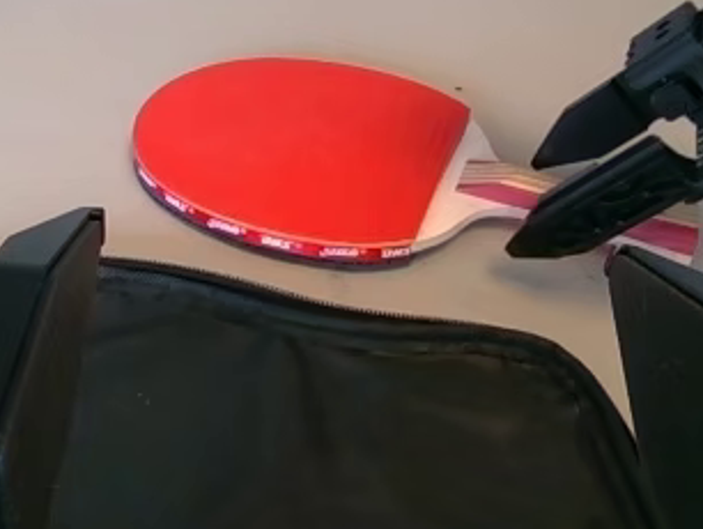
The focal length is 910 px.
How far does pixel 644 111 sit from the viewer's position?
373mm

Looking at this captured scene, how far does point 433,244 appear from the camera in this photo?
1.243 ft

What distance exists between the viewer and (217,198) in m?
0.379

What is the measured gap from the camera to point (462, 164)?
41.8 centimetres

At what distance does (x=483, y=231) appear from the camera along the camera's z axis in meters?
0.401

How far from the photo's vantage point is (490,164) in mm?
409

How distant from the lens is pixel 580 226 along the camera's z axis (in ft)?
1.152
